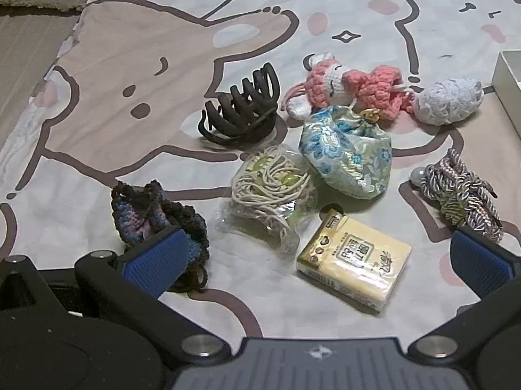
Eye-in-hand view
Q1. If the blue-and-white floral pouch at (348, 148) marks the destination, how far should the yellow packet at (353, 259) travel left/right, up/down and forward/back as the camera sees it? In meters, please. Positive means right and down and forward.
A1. [-0.002, -0.082, 0.040]

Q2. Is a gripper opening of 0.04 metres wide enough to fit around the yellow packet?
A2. No.

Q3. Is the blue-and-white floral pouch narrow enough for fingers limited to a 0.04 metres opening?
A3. No.

